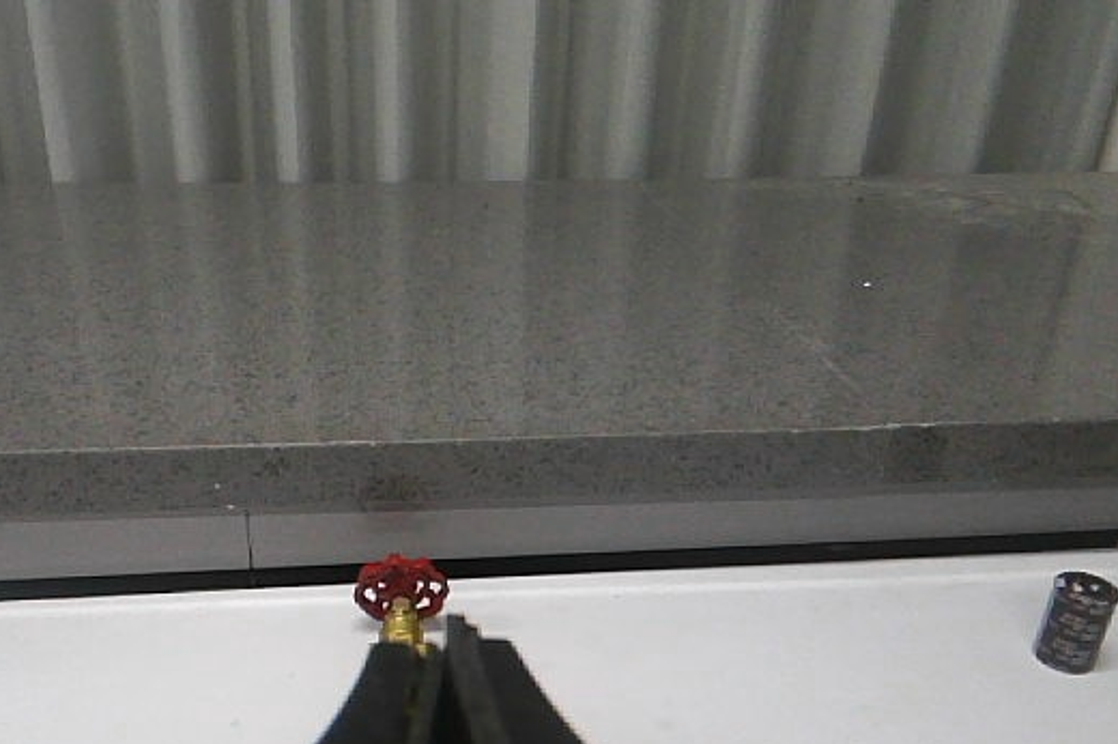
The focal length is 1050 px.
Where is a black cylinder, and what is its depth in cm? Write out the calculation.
Position in the image: (1084, 601)
Edges: (1057, 670), (1092, 575)
Apparent size = sqrt((1092 - 1057)^2 + (670 - 575)^2) = 101 px
Real size ≈ 5.2 cm
Distance from the camera = focal length * real size / apparent size = 1050 * 5.2 / 101 = 54.1 cm
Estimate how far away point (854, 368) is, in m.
0.664
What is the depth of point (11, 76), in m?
1.078
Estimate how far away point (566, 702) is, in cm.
53.5
